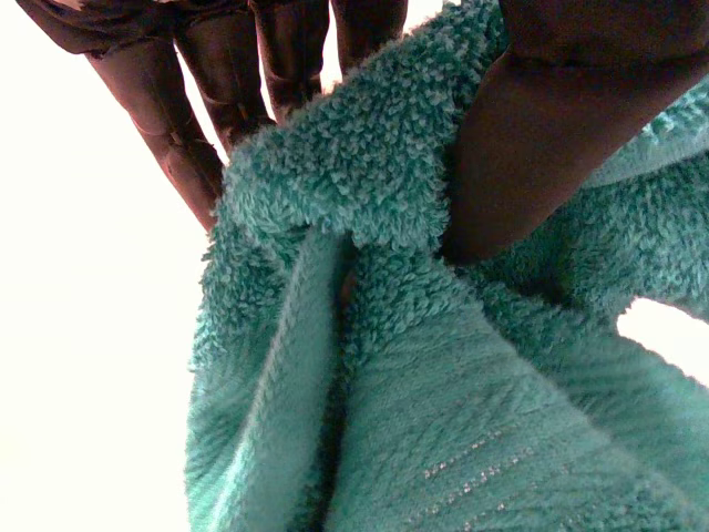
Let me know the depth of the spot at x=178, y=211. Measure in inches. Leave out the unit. 18.8
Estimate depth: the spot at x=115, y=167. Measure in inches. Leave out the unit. 18.2
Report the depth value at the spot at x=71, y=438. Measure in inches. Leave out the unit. 17.8
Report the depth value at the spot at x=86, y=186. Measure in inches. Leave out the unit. 18.0
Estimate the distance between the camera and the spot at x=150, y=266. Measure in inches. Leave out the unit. 18.6
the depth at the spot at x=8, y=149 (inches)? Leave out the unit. 17.3
